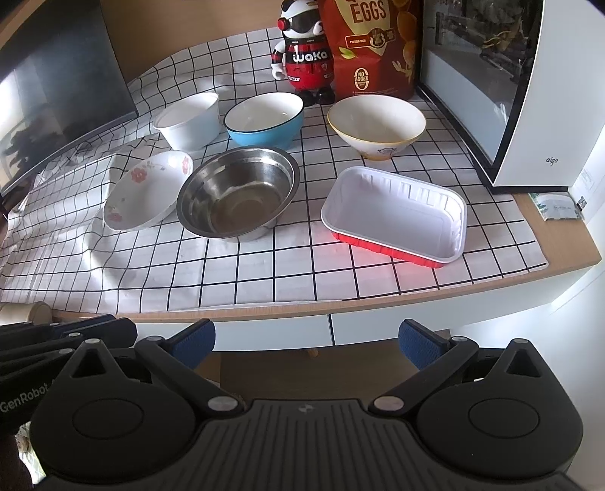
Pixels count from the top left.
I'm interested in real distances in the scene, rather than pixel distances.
Q1. Let me check the distance from the point at [308, 328] to the point at [445, 181].
A1. 0.30 m

Q2. From this vantage point, how far off is the point at [462, 119]?
A2. 0.40 m

Q3. How far is the point at [256, 298] from me, looking through this camera?
A3. 0.33 m

Q4. I'd like to know the distance between the point at [462, 119] and the point at [256, 298].
A4. 0.44 m

